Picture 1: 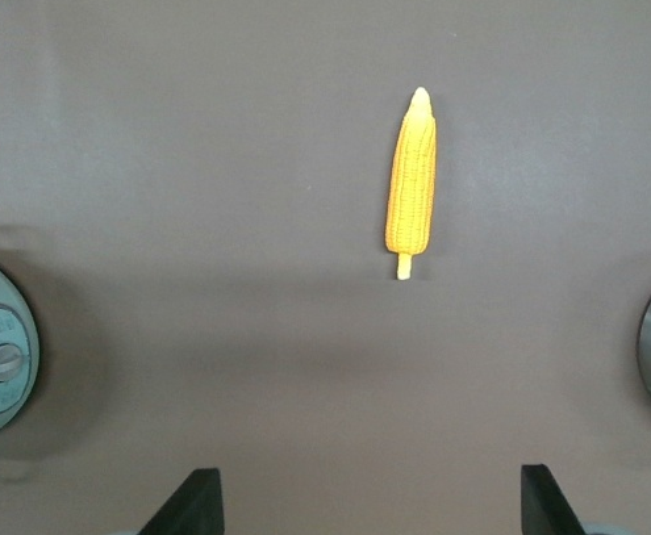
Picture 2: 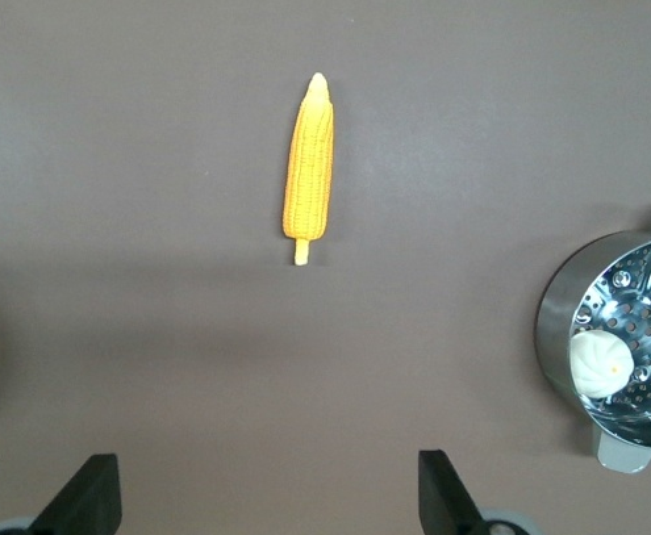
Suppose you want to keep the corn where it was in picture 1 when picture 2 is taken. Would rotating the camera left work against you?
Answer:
no
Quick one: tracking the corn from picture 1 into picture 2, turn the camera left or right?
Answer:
left
